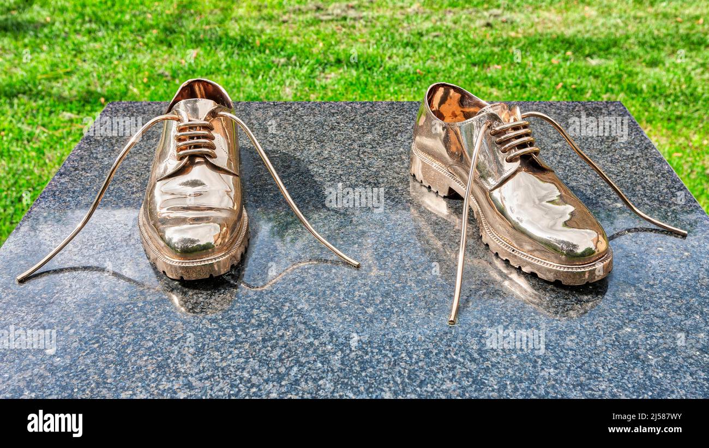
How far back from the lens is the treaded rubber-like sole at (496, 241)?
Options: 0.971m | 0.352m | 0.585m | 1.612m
0.971m
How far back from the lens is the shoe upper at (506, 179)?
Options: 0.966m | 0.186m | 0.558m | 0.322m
0.966m
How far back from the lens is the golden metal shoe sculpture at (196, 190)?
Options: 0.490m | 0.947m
0.947m
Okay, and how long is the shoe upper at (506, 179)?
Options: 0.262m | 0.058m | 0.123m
0.262m
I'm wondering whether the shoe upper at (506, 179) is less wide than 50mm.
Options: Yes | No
No
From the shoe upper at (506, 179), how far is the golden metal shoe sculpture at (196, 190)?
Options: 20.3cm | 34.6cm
34.6cm
